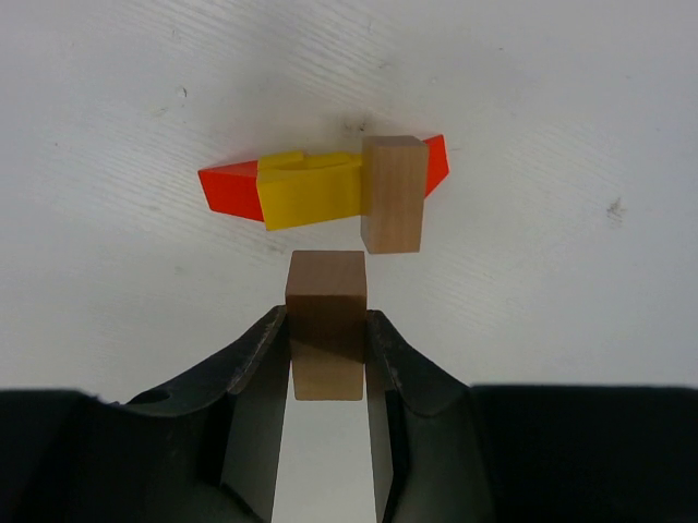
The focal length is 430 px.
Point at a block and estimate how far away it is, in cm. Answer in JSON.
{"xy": [325, 288], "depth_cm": 12.9}
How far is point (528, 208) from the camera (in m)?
0.283
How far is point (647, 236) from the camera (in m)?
0.310
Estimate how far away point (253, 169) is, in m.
0.232
